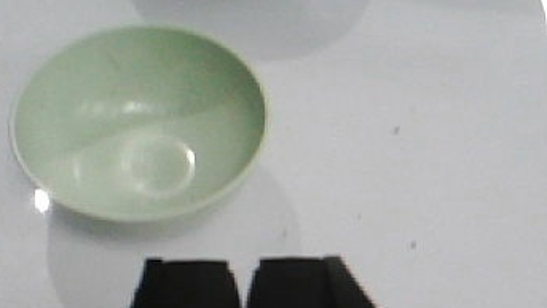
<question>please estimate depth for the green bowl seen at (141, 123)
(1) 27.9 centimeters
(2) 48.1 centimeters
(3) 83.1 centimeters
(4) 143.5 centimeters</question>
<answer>2</answer>
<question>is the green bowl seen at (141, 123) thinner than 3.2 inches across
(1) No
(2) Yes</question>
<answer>1</answer>
